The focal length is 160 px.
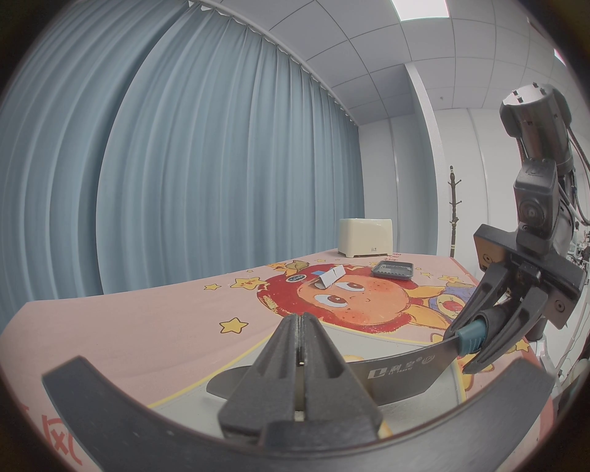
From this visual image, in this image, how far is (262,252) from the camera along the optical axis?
112.4 cm

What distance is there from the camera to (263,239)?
3.683 feet

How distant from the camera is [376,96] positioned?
1760mm

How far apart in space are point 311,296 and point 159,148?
956mm

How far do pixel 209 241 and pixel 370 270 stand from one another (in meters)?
0.814

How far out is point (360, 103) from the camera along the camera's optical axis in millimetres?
1971

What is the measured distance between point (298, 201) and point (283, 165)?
0.322 meters

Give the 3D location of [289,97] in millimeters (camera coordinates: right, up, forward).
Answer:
(-44, 1303, 1210)

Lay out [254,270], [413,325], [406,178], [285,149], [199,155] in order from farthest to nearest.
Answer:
[406,178]
[285,149]
[199,155]
[254,270]
[413,325]

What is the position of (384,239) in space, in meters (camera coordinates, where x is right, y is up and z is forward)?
(0.382, -0.014, 0.618)

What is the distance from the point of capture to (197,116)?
2.284ft

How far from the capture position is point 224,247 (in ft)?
2.937

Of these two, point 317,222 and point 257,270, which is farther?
point 317,222

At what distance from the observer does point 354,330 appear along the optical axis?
17.0cm

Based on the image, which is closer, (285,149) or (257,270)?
(257,270)

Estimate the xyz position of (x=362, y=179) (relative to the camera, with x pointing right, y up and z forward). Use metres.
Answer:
(1.217, 0.996, 2.616)

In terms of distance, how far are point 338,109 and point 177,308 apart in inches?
112.02

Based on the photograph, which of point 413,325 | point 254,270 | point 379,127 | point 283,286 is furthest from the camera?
point 379,127

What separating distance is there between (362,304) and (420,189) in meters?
2.673

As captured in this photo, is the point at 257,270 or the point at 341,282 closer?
the point at 341,282

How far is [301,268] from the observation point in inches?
18.79

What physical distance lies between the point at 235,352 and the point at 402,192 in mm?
2863

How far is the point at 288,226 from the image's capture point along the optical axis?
128.9 cm
